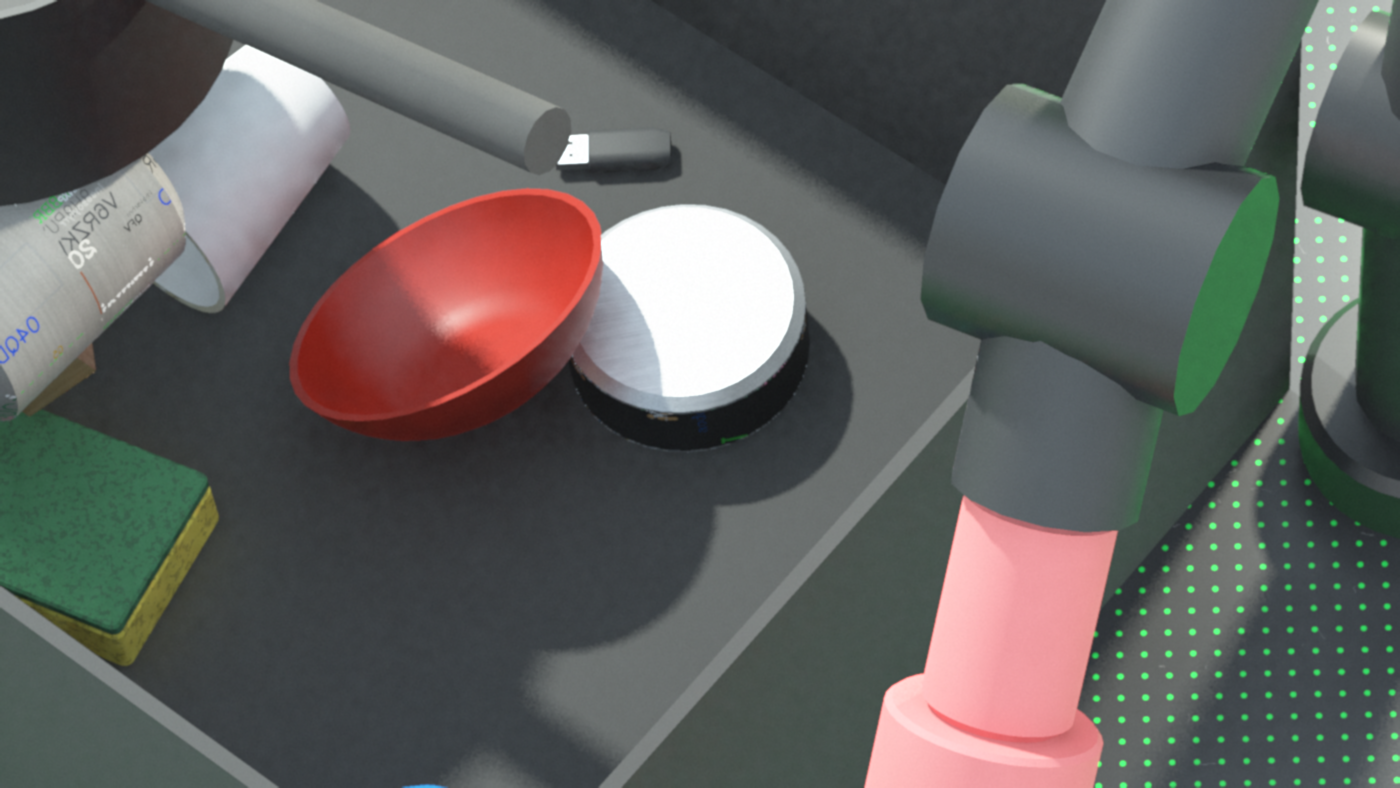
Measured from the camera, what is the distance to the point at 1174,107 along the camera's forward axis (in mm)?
1368

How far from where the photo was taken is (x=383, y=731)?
179.9 centimetres

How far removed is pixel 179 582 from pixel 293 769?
8.4 cm

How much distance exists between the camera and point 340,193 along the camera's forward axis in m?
1.92

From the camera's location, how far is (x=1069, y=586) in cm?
140.4

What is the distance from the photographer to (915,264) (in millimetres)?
1880

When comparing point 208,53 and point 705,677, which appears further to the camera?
point 208,53

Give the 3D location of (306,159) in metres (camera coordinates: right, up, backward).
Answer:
(-0.139, 0.083, -1.872)

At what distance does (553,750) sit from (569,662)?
34 millimetres

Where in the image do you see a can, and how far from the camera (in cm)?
[692,330], 183.1 cm

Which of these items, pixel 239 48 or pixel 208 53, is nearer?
pixel 208 53

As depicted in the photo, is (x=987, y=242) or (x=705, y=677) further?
(x=705, y=677)

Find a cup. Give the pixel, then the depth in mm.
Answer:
(245, 170), 1853 mm

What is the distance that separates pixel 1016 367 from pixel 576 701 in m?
0.45

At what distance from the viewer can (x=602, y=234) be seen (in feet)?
6.10

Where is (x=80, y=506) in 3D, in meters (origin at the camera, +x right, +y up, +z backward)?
(-0.212, -0.039, -1.821)

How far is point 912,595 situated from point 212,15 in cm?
28.6

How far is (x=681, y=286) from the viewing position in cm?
184.1

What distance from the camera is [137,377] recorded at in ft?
6.17
